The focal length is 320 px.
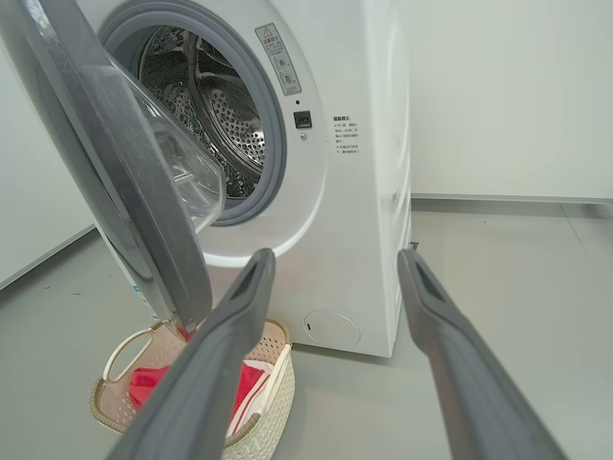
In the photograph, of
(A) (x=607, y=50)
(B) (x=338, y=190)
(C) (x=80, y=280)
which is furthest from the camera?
(C) (x=80, y=280)

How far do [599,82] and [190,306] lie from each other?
99.0cm

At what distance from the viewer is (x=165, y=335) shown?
1.904 ft

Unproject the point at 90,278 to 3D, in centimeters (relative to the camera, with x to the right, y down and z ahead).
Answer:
(-74.9, 16.8, 109.0)

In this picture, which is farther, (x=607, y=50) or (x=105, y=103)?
(x=607, y=50)

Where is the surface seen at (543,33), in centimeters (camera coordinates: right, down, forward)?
(54.3, -45.3, 69.9)

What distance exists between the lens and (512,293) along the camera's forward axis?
0.667 meters

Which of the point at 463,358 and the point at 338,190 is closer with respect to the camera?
the point at 463,358

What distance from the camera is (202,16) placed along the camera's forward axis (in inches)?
14.99

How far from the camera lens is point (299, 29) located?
1.139ft

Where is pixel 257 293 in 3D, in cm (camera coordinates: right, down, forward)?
(-1.5, 1.9, 9.3)

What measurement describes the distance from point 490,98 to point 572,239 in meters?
0.437

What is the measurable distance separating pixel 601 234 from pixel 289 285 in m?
0.859

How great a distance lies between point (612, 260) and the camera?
0.687 meters

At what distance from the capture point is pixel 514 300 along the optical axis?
0.649 meters

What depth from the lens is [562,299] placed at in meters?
0.621

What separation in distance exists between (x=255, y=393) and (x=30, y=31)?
0.530m

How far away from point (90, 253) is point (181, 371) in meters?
1.471

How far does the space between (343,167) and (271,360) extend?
0.368 meters

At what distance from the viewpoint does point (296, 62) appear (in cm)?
38.0

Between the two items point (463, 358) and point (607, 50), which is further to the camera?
point (607, 50)

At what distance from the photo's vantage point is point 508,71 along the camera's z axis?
76.1 cm

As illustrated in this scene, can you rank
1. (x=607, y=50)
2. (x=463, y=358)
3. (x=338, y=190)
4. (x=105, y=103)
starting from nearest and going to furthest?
(x=463, y=358) < (x=105, y=103) < (x=338, y=190) < (x=607, y=50)
